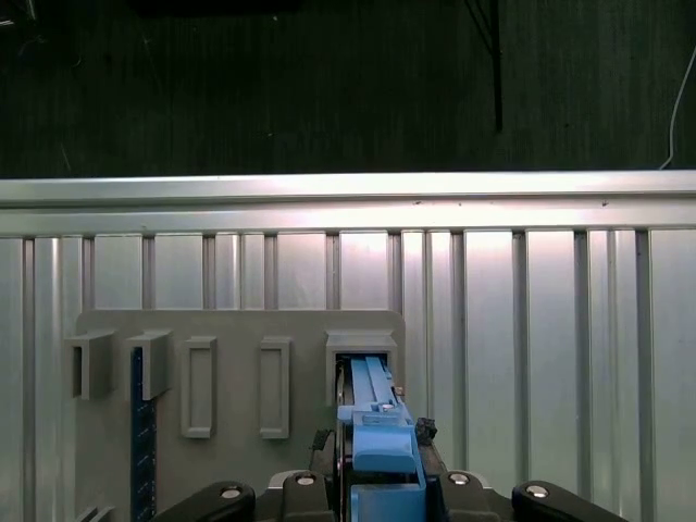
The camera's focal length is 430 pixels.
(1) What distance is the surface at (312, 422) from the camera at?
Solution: 26.2 cm
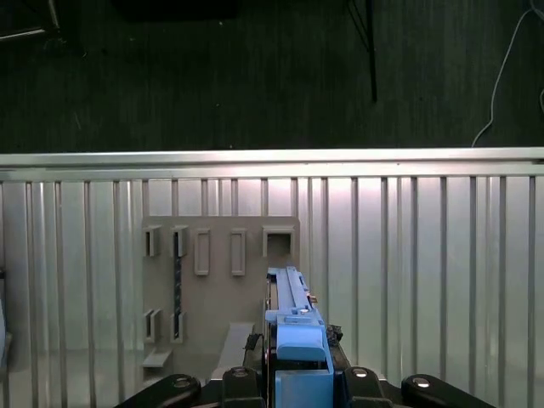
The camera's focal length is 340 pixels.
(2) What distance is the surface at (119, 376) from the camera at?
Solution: 45.2 cm
